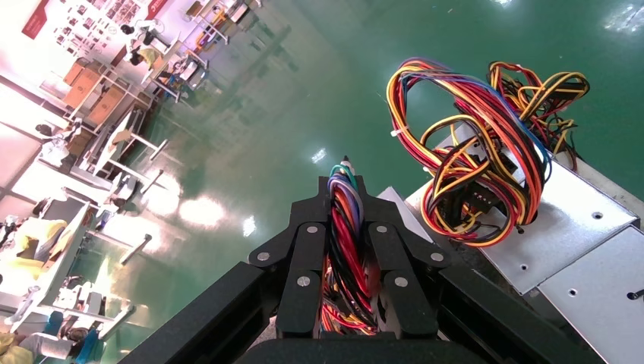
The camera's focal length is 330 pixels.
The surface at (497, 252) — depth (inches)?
The depth is 9.6in.

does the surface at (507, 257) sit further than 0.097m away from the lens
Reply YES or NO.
YES.

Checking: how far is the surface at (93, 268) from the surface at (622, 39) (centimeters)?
It comes to 529.5cm.

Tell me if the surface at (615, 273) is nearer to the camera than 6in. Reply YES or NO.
NO.

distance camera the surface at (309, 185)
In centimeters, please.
Depth: 235.7cm.

